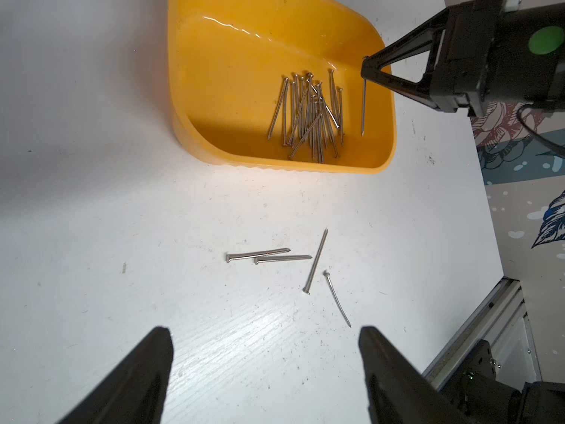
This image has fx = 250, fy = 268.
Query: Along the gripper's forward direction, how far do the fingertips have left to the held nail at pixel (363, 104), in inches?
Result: 10.0 inches.
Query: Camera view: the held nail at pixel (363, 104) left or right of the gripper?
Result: Right.
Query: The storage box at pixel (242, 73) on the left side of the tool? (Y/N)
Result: Y.
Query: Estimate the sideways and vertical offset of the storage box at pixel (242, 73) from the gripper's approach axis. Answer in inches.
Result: Left: 1.1 inches, up: 3.0 inches.
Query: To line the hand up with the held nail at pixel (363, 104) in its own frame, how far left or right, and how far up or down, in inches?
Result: Right: 4.5 inches, up: 1.7 inches.
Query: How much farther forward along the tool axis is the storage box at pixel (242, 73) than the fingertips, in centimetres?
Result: 22.9 centimetres.
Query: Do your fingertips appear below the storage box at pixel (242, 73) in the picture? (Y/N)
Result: Y.
